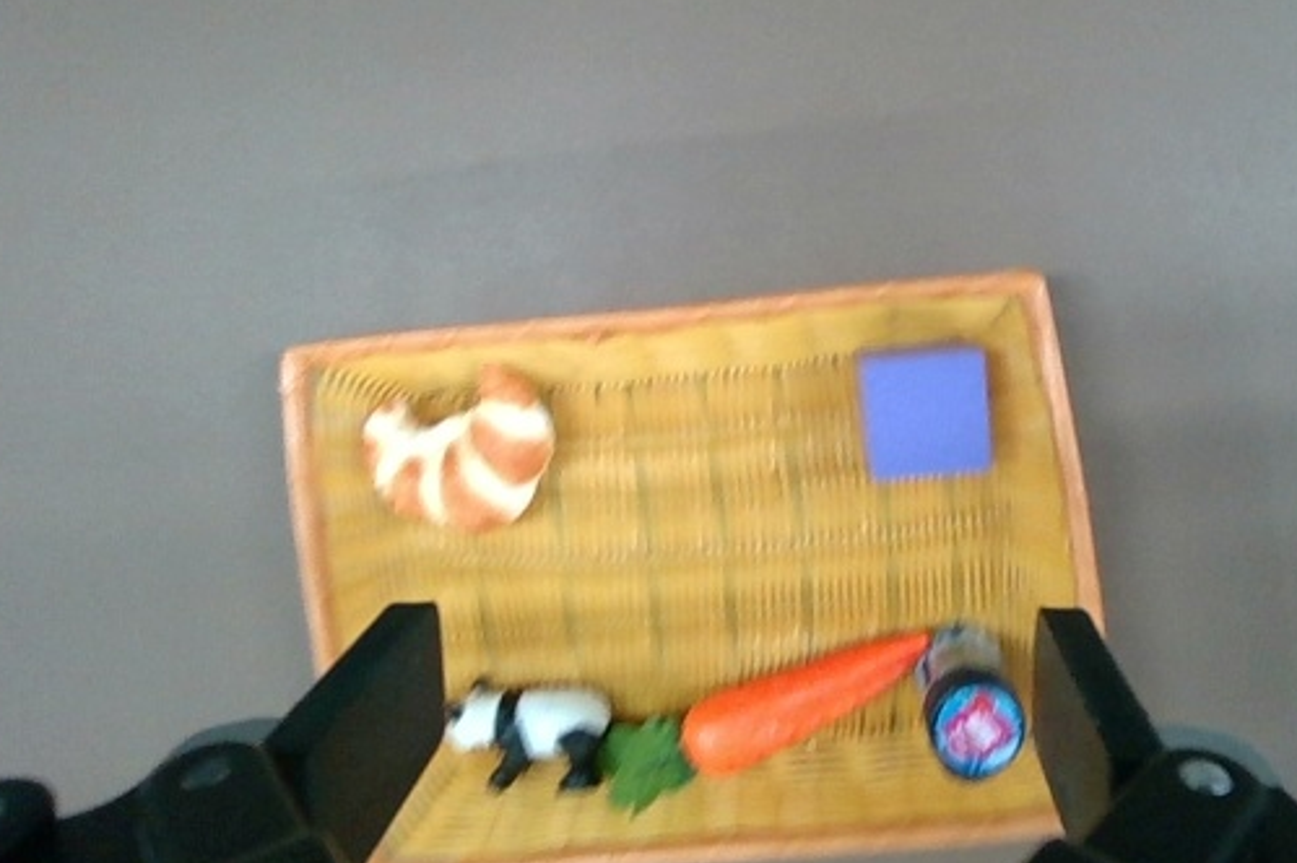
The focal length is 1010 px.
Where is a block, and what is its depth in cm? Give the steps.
Pixel: (924, 393)
Endpoints: (920, 346), (930, 473)
Apparent size = √((930 - 920)² + (473 - 346)²) = 127 px
True size ≈ 6.4 cm
Distance from the camera = focal length × true size / apparent size = 1010 × 6.4 / 127 = 50.9 cm
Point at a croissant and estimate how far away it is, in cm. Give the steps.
Pixel: (461, 471)
Endpoints: (375, 488), (551, 424)
Apparent size = √((551 - 375)² + (488 - 424)²) = 187 px
True size ≈ 10.0 cm
Distance from the camera = focal length × true size / apparent size = 1010 × 10.0 / 187 = 54.0 cm
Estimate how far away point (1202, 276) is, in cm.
56.8
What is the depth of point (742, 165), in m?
0.574
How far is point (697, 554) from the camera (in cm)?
56.9
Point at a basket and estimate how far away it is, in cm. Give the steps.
Pixel: (708, 541)
Endpoints: (299, 557), (1080, 476)
Apparent size = √((1080 - 299)² + (557 - 476)²) = 785 px
True size ≈ 39.9 cm
Distance from the camera = focal length × true size / apparent size = 1010 × 39.9 / 785 = 51.3 cm
